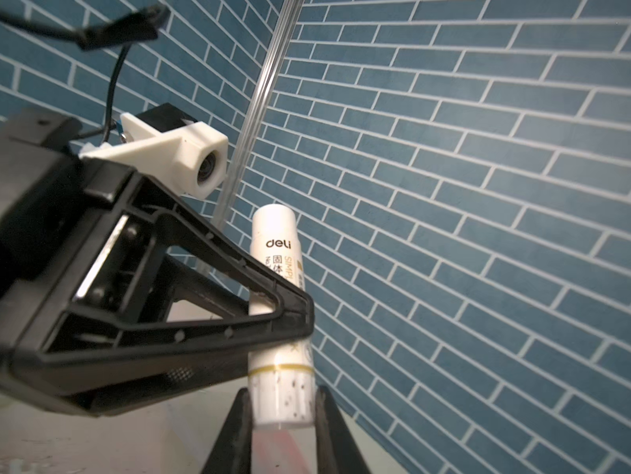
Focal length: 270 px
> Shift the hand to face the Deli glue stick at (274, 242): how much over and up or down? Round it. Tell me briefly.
Go 0 centimetres to the left and 4 centimetres up.
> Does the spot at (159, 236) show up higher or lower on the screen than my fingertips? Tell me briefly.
The spot at (159, 236) is higher in the picture.
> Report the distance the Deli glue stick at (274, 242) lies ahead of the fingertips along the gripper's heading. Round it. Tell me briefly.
5 centimetres ahead.
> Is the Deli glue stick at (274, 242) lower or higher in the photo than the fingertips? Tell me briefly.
The Deli glue stick at (274, 242) is higher in the photo.
